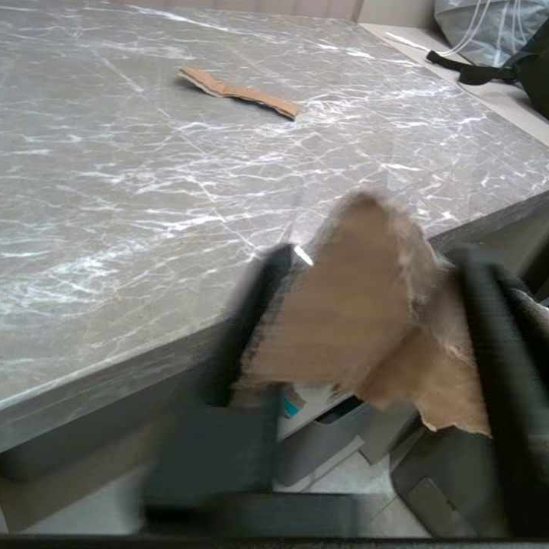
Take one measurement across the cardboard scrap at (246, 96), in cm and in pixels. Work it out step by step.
Real size ≈ 13.7 cm
Opposite edges: (180, 73), (296, 114)
Apparent size = √((296 - 180)² + (114 - 73)²) = 123 px
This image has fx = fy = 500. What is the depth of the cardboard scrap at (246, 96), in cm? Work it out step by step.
Depth = focal length × real size / apparent size = 500 × 13.7 / 123 = 55.7 cm
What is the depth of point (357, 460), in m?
1.266
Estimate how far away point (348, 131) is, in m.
0.589
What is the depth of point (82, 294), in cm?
30.2
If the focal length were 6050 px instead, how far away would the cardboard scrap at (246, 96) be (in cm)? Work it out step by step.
Depth = focal length × real size / apparent size = 6050 × 13.7 / 123 = 673.9 cm
